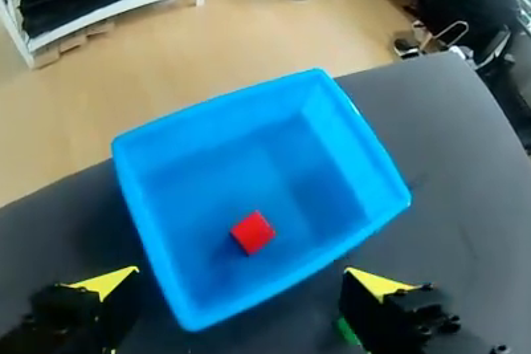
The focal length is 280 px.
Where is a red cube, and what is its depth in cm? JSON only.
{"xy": [252, 234], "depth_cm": 23.8}
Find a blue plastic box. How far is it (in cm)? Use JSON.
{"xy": [285, 150], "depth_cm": 30.8}
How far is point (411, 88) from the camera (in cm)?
38.5
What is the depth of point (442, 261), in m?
0.27
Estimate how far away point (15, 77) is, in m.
1.17
